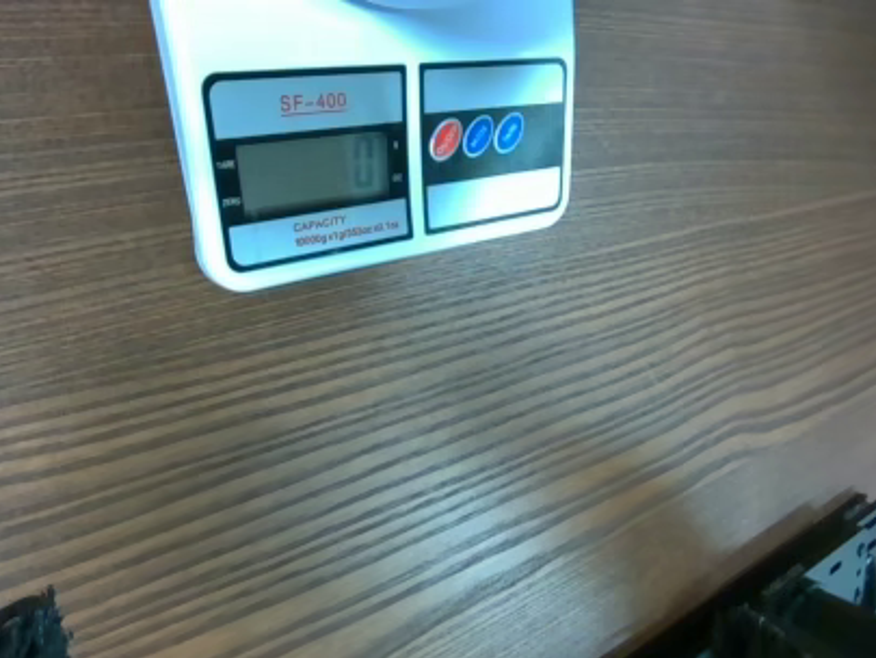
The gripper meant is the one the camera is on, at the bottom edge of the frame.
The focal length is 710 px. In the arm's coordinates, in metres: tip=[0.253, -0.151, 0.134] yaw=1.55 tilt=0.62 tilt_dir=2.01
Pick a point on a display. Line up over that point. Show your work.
Display: at (303, 174)
Where the gripper would land: (148, 419)
Offset right in the image ≈ 0.044 m
Offset up in the image ≈ 0.075 m
Image right, in the arm's axes = (cos(yaw), sin(yaw)) = (cos(1.55), sin(1.55)) = (0.021, 1.000)
Image up, in the arm's axes = (-sin(yaw), cos(yaw)) = (-1.000, 0.021)
Move = offset right × image right + offset up × image up = 0.044 × (0.021, 1.000) + 0.075 × (-1.000, 0.021) = (-0.074, 0.046) m
New position = tip + move = (0.253, -0.151) + (-0.074, 0.046) = (0.179, -0.105) m
Distance to move = √((-0.074)² + 0.046²) = 0.087 m
Lined up before the move (within 0.02 m)? 0.087 ≥ 0.02, so no
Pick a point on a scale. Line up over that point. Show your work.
Scale: at (370, 115)
Where the gripper would land: (148, 419)
Offset right in the image ≈ 0.067 m
Offset up in the image ≈ 0.093 m
Image right, in the arm's axes = (cos(yaw), sin(yaw)) = (cos(1.55), sin(1.55)) = (0.021, 1.000)
Image up, in the arm's axes = (-sin(yaw), cos(yaw)) = (-1.000, 0.021)
Move = offset right × image right + offset up × image up = 0.067 × (0.021, 1.000) + 0.093 × (-1.000, 0.021) = (-0.092, 0.069) m
New position = tip + move = (0.253, -0.151) + (-0.092, 0.069) = (0.161, -0.082) m
Distance to move = √((-0.092)² + 0.069²) = 0.115 m
Lined up before the move (within 0.02 m)? 0.115 ≥ 0.02, so no
